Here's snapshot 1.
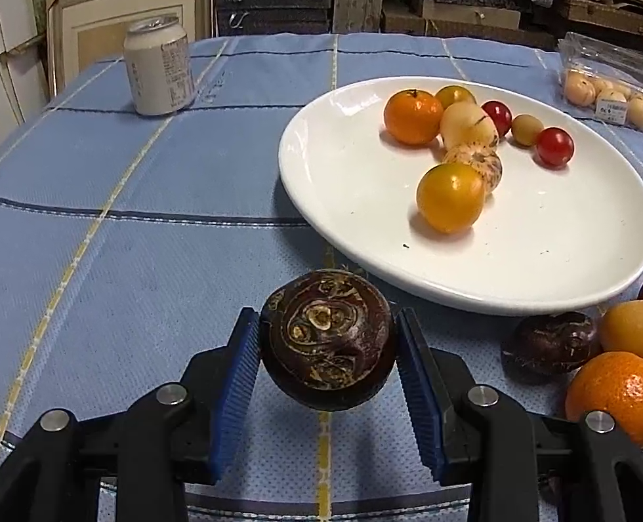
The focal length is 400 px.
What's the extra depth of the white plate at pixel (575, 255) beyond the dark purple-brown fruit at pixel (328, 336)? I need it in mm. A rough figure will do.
Estimated 100 mm.
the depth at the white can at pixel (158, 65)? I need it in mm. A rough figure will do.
Maybe 315 mm.
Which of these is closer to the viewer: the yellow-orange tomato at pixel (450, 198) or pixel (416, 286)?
Pixel (416, 286) is closer to the camera.
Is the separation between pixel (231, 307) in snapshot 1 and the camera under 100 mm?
No.
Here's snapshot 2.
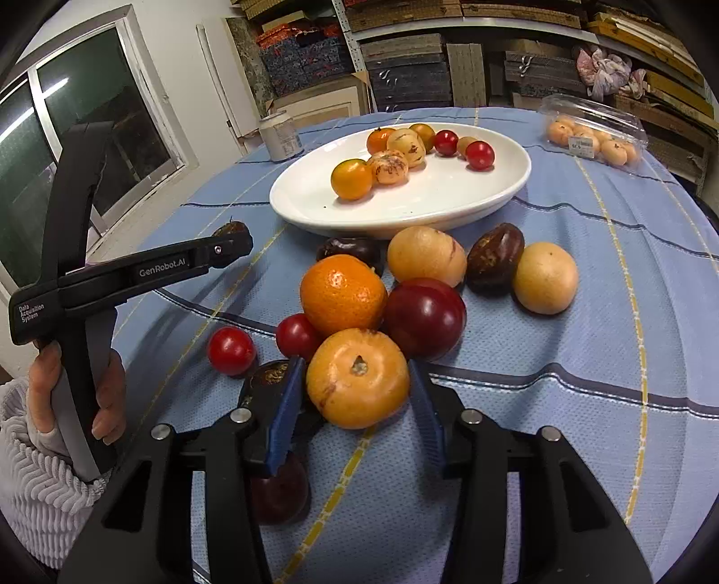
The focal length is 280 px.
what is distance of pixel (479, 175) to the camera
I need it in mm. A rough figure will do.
Somewhere near 234 mm.
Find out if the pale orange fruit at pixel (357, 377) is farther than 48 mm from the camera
Yes.
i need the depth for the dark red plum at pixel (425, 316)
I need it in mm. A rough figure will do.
About 116 mm.
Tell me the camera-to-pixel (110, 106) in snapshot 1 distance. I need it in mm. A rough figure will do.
Looks like 373 mm.
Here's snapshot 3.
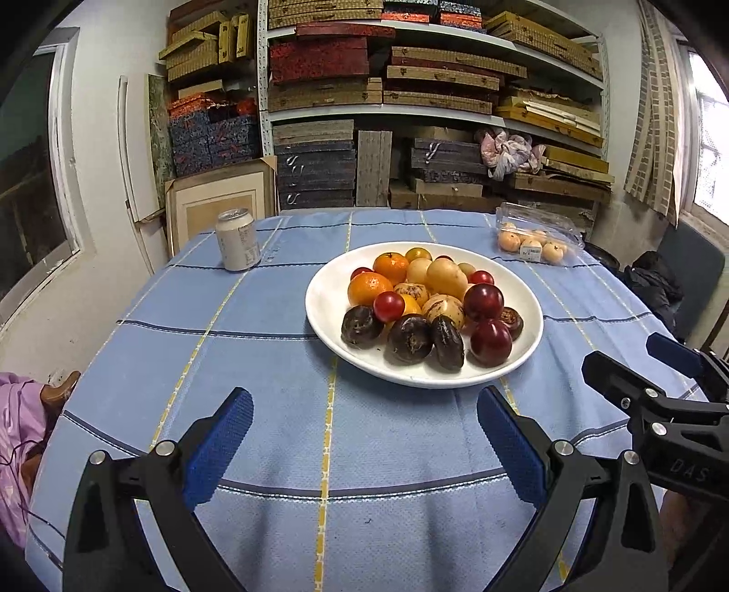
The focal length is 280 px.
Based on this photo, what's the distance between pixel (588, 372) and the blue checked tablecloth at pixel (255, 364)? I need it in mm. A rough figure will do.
269 mm
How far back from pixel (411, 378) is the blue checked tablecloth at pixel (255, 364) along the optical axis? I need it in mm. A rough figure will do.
Around 59 mm, I think.
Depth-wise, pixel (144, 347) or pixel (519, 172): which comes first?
Pixel (144, 347) is closer to the camera.
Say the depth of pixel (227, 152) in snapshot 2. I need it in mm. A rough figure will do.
I'd estimate 1265 mm.
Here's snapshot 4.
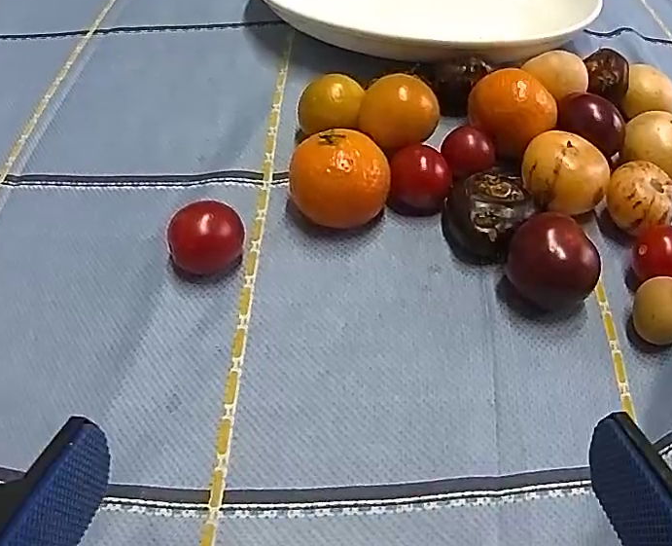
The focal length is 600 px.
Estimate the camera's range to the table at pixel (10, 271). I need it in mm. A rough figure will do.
Maybe 263 mm.
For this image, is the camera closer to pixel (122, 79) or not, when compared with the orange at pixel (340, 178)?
No.
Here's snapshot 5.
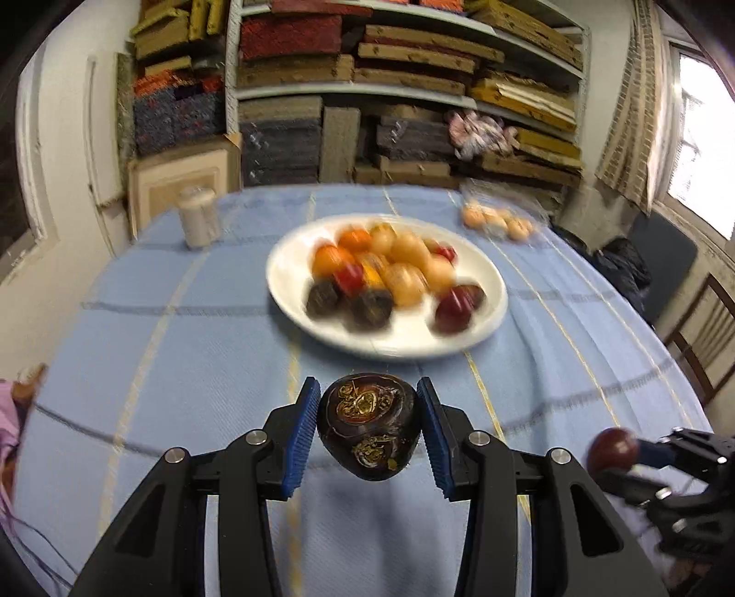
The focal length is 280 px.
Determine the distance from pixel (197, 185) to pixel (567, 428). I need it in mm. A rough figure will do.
roughly 1465 mm
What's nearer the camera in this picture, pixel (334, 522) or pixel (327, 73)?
Should be pixel (334, 522).
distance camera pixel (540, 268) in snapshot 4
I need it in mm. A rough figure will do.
Its depth is about 228 mm.
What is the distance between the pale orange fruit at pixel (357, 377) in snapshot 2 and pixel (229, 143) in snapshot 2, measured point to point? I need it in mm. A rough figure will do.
My estimate is 1606 mm.
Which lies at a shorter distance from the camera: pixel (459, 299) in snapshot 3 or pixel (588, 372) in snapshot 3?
Should be pixel (588, 372) in snapshot 3.
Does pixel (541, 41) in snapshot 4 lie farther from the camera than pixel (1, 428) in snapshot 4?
Yes.
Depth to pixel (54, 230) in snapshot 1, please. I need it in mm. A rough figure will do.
It's roughly 237 mm from the lens.
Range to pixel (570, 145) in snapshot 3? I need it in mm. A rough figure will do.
About 1022 mm from the camera.
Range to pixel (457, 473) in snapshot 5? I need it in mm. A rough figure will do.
67 mm.
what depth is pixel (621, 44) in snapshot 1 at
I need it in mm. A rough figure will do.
Approximately 981 mm.
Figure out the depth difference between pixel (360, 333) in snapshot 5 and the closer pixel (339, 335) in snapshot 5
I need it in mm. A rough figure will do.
Looks like 42 mm.
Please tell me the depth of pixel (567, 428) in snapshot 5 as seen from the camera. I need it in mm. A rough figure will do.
I'd say 189 mm.
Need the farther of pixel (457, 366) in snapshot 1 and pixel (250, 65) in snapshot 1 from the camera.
Pixel (250, 65) in snapshot 1 is farther.
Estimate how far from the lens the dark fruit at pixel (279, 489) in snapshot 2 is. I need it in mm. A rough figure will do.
Its depth is about 85 mm.
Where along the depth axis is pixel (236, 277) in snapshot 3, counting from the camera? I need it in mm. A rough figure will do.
398 mm from the camera.
